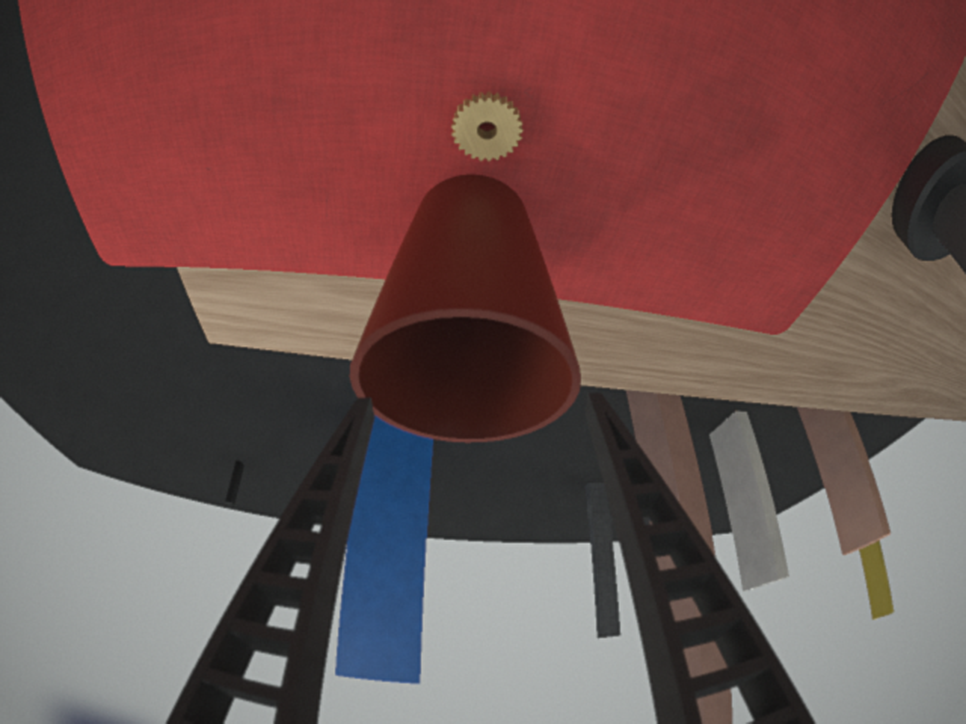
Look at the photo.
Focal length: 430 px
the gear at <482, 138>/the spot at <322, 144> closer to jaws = The gear at <482, 138>
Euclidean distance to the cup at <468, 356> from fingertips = 2.3 inches
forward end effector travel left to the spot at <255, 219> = 4.1 inches
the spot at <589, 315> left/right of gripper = Right
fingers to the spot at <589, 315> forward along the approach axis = 4.9 inches
